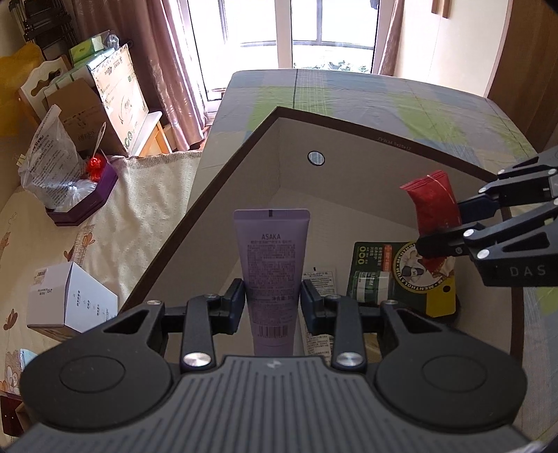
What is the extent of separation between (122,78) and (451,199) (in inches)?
47.40

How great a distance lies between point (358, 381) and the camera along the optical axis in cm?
5.1

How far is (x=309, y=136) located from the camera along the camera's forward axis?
0.26 meters

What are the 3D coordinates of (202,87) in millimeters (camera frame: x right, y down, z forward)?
(-493, -924, 1575)

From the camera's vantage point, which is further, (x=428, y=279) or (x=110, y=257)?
(x=110, y=257)

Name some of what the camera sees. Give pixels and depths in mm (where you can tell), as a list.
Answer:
- green card pack (394, 275)
- open box (223, 195): 200 mm
- purple tube (271, 265): 142 mm

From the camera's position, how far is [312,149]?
0.27m

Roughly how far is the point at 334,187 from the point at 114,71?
3.351 ft

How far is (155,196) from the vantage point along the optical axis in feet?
2.33

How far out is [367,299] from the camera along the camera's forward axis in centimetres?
21.4

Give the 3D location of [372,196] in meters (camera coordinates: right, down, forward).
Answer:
(0.113, -0.029, 0.282)

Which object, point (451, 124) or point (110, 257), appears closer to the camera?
point (451, 124)

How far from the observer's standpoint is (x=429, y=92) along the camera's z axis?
0.52m

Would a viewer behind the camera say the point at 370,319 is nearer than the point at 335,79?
Yes

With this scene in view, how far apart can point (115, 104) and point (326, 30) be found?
1.36 metres

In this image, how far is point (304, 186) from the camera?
1.039 ft

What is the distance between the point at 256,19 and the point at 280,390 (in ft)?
5.92

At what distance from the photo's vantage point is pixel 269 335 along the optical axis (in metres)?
0.15
